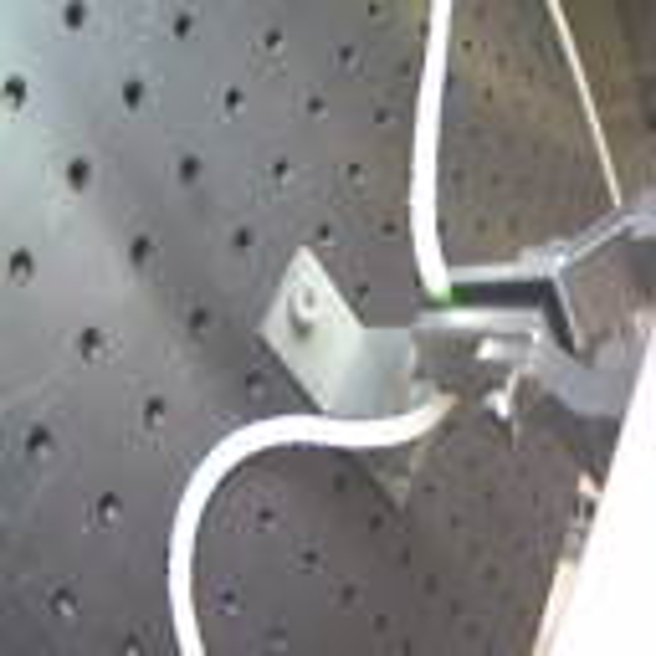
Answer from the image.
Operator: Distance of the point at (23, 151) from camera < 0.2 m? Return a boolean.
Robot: true
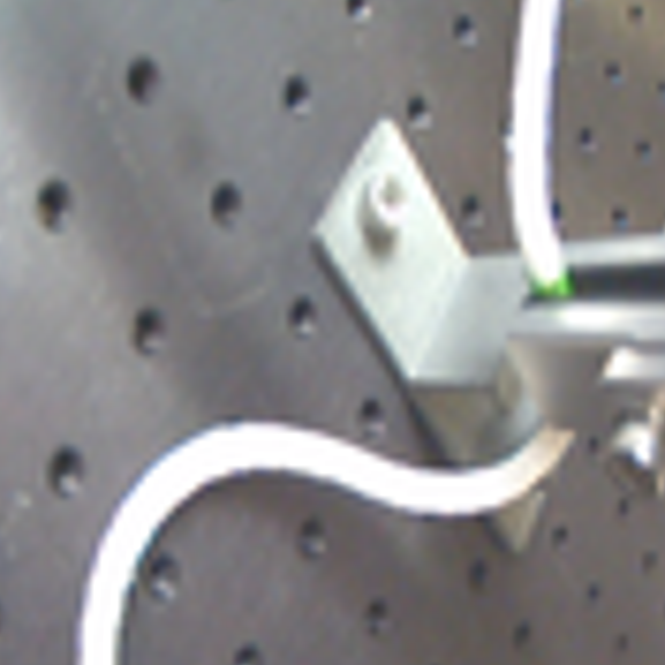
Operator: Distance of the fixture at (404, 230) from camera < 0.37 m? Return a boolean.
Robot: true
